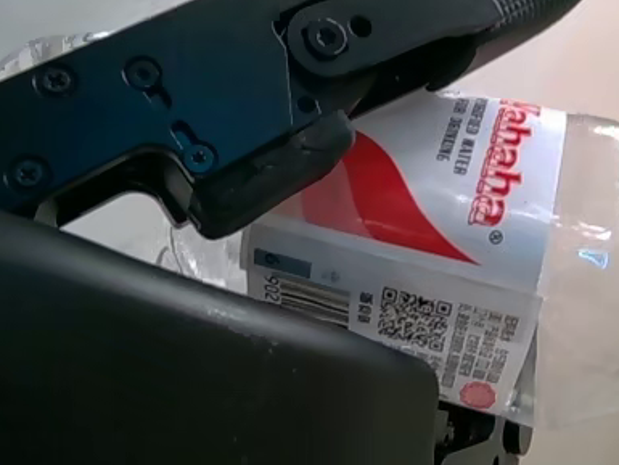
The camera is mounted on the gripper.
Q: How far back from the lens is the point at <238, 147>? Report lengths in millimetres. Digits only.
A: 79
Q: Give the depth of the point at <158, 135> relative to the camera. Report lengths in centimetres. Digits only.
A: 7.7
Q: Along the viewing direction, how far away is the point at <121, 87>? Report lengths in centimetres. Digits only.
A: 7.7
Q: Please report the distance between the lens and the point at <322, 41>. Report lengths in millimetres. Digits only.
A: 82
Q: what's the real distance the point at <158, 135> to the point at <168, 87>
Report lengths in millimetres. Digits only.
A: 6
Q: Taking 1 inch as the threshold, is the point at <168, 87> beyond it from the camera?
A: Yep.
